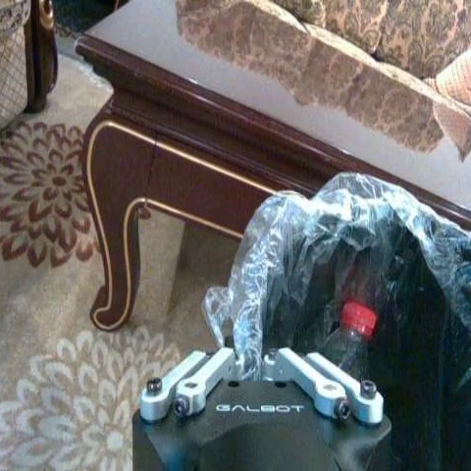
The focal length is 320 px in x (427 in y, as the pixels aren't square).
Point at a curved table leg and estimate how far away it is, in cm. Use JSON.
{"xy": [119, 149], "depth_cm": 54.7}
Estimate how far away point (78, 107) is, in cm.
130.3
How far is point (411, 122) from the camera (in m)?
0.840
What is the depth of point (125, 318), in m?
0.742
